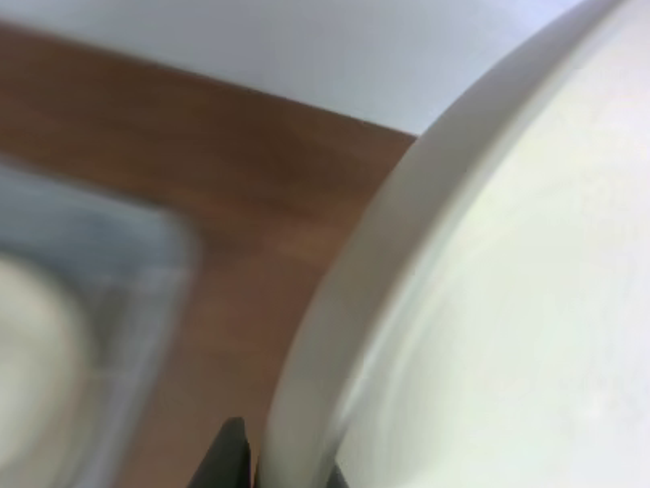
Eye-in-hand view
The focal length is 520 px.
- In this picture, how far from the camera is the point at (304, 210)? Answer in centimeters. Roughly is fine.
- 45 centimeters
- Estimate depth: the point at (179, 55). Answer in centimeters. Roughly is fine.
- 46 centimeters
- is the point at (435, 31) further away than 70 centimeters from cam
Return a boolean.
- False
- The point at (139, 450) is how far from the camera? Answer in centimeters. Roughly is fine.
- 37 centimeters
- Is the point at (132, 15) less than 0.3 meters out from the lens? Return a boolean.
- False
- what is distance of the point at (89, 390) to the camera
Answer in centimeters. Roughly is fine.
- 37 centimeters
